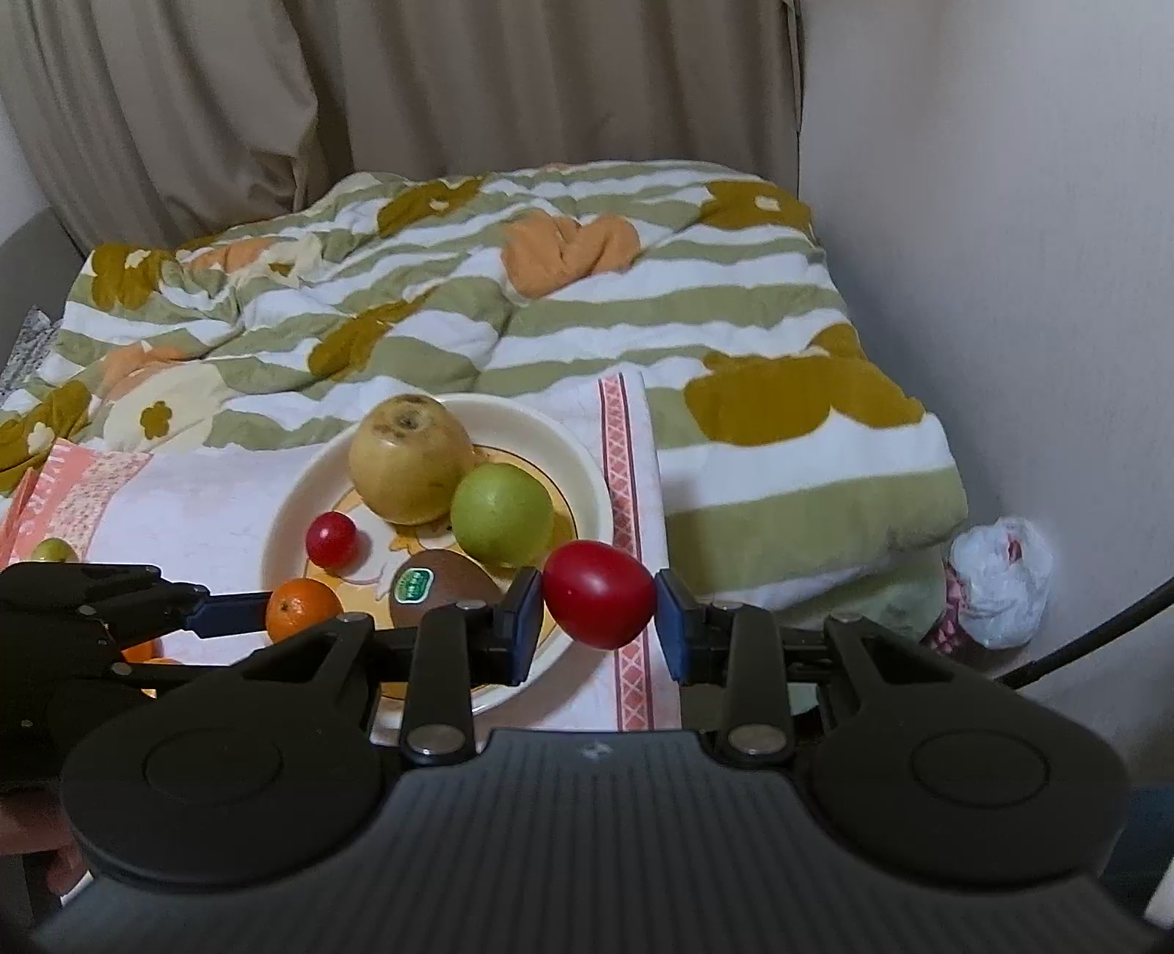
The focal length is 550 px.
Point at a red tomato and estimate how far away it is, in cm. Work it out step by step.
Pixel: (601, 594)
Edge pixels: (544, 568), (649, 620)
Size in the image = √((649 − 544)² + (620 − 568)²) = 117 px
True size ≈ 3.0 cm
Distance from the camera = focal length × true size / size in the image = 550 × 3.0 / 117 = 14.1 cm
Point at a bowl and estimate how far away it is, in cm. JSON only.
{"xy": [511, 432], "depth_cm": 32.4}
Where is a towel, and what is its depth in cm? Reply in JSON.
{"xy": [193, 514], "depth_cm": 33.0}
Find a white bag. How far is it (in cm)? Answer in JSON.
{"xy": [1000, 561], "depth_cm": 50.6}
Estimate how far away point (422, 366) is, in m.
0.640
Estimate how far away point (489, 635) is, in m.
0.100
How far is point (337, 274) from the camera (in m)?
0.908
